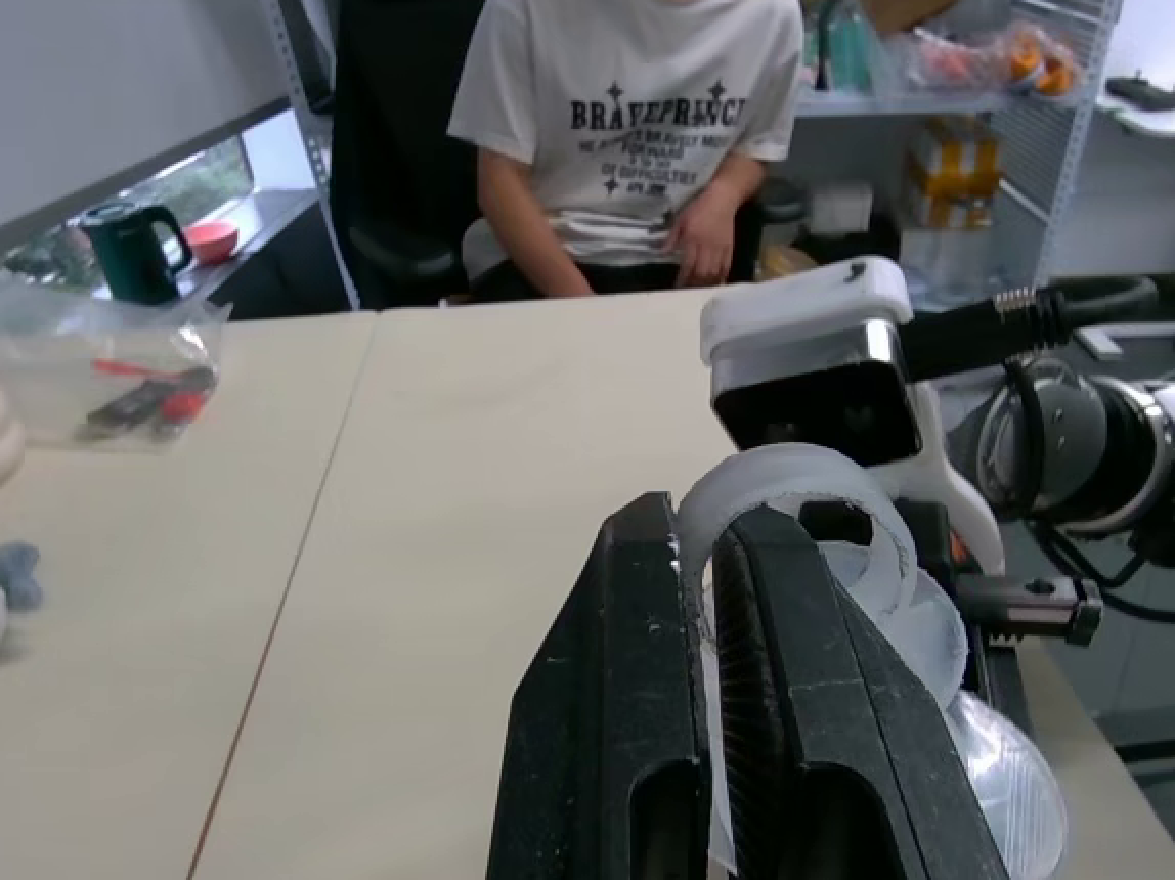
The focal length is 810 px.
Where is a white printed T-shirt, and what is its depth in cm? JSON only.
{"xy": [635, 109], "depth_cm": 107.4}
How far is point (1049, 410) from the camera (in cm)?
27.6
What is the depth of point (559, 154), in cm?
109.7
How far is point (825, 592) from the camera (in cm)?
7.5
